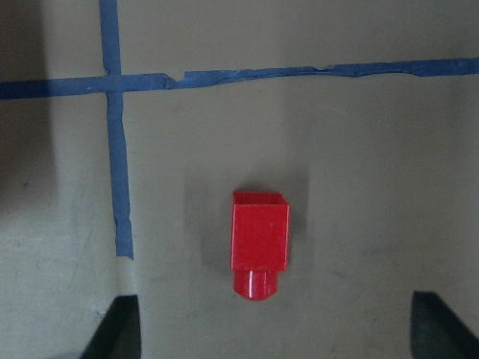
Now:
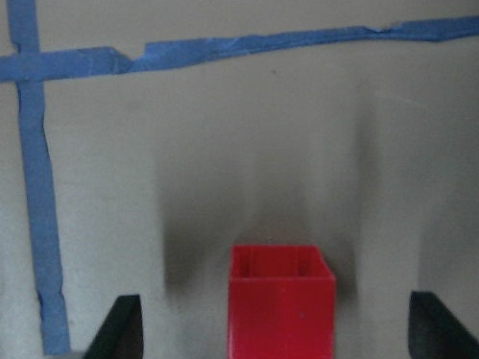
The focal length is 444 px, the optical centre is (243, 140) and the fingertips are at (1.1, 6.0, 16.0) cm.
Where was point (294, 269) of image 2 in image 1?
[268, 202]
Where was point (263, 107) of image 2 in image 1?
[252, 112]
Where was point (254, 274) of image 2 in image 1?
[246, 203]
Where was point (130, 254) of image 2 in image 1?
[171, 195]
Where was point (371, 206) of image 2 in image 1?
[314, 170]
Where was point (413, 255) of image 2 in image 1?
[337, 199]
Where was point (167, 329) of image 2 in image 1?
[192, 241]
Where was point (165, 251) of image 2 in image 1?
[192, 194]
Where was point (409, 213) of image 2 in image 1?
[336, 174]
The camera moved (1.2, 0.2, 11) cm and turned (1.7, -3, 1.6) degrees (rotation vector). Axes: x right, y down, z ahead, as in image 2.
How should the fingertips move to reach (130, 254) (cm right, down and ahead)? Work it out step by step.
In image 1: (171, 195)
Lens distortion: small
With the camera's turn undone = (171, 195) rotated by (-1.7, 3, -1.6) degrees = (196, 210)
Shift in x = 196 - 130 = 66 px
Pixels from centre = 196 - 243 = -47 px
Depth = (focal length × move right - pixels from centre × move ahead) / shift = (444 × 1.2 - (-47) × 11) / 66 = (532.8 - (-517)) / 66 = 1049.8 / 66 = 15.9 cm
Right of the camera = (x - centre x) × depth / focal length = (130 - 243) × 15.9 / 444 = -4.0 cm
Down from the camera = (y - centre y) × depth / focal length = (254 - 140) × 15.9 / 444 = 4.1 cm
Offset = (right, down, depth) - fingertips = (-4.0, 4.1, 15.9) - (1.1, 6.0, 16.0) = (-5.1, -1.9, -0.1) cm
Would the fingertips close on that exact spot? no
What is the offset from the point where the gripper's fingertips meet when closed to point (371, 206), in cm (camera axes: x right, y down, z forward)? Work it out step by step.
In image 1: (314, 170)
Lens distortion: small
With the camera's turn undone = (314, 170) rotated by (-1.7, 3, -1.6) degrees = (339, 181)
Shift in x = 339 - 371 = -32 px
Pixels from centre = 339 - 243 = 96 px
Depth = (focal length × move right - pixels from centre × move ahead) / shift = (444 × 1.2 - 96 × 11) / (-32) = (532.8 - 1056) / (-32) = -523.2 / (-32) = 16.4 cm
Right of the camera = (x - centre x) × depth / focal length = (371 - 243) × 16.4 / 444 = 4.7 cm
Down from the camera = (y - centre y) × depth / focal length = (206 - 140) × 16.4 / 444 = 2.4 cm
Offset = (right, down, depth) - fingertips = (4.7, 2.4, 16.4) - (1.1, 6.0, 16.0) = (3.6, -3.6, 0.4) cm
Would the fingertips close on that exact spot? no
